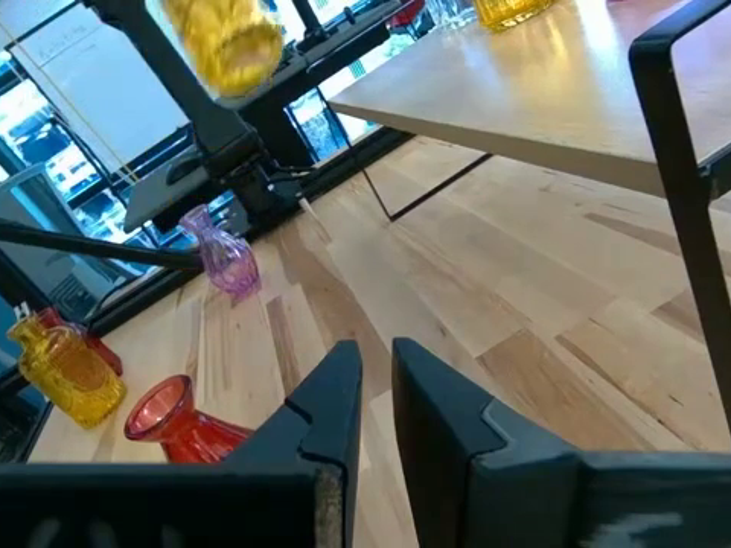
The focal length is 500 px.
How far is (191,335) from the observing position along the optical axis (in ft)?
1.872

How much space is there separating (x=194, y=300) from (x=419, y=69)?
0.436 meters

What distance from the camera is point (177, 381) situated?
0.882 feet

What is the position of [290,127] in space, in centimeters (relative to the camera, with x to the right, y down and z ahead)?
(-17.0, -32.8, 109.4)

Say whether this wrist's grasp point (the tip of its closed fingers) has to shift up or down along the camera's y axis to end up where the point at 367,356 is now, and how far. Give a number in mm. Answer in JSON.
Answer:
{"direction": "down", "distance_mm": 44}

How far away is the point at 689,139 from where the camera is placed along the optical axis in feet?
0.395

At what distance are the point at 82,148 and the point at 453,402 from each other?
12.344ft

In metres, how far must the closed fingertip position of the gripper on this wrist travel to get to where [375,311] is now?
0.314

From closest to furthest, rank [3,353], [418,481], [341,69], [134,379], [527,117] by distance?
[418,481] → [527,117] → [134,379] → [341,69] → [3,353]

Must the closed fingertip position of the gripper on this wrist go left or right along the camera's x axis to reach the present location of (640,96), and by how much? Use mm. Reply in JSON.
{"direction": "right", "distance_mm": 63}

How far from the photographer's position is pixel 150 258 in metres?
0.706

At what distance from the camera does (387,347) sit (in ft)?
1.233

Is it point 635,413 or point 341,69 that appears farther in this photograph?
point 341,69

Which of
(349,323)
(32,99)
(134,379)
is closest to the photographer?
(349,323)

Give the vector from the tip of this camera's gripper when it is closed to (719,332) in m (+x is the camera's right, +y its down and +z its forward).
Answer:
(0.101, -0.002, 0.041)

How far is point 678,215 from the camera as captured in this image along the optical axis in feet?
0.442

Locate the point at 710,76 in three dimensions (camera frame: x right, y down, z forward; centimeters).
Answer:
(10.4, -6.0, 15.7)

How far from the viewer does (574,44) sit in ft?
0.804

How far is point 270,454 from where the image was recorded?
0.191 ft

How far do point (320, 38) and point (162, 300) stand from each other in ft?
2.498

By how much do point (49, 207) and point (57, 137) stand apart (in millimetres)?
1669

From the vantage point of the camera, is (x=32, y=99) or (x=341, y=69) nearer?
(x=341, y=69)

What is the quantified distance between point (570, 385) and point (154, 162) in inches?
137.88

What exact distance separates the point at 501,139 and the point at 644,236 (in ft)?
0.617

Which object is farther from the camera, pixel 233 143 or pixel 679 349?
pixel 233 143

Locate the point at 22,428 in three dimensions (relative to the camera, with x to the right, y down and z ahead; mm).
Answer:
(-2122, 955, 2869)

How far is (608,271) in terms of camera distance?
329 mm
